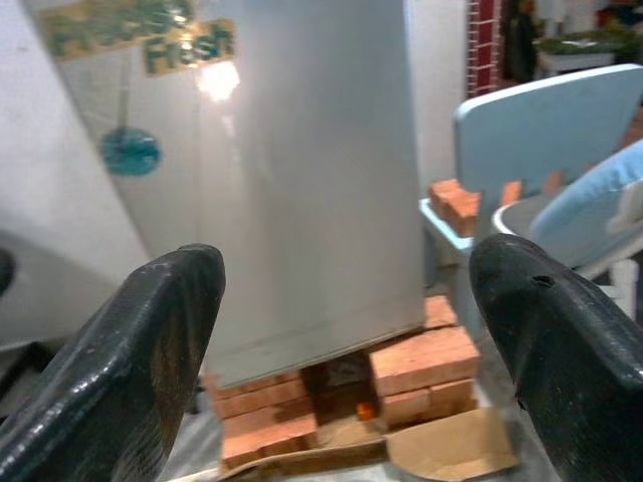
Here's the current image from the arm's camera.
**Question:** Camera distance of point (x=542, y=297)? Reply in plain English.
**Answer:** The camera is 2.9 inches from point (x=542, y=297).

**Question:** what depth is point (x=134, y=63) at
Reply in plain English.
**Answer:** About 19.4 inches.

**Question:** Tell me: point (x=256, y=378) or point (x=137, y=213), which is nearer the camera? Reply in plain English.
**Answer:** Point (x=137, y=213) is closer.

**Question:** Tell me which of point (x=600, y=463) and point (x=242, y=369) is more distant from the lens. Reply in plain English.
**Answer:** point (x=242, y=369)

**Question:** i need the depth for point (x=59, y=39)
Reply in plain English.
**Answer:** The camera is 18.3 inches from point (x=59, y=39).

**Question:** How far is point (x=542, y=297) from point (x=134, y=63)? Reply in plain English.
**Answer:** About 21.5 inches apart.

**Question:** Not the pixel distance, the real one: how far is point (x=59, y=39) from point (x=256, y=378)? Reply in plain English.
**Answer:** The distance is about 25.3 inches.

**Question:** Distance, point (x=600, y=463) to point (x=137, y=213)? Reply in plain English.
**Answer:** 24.6 inches

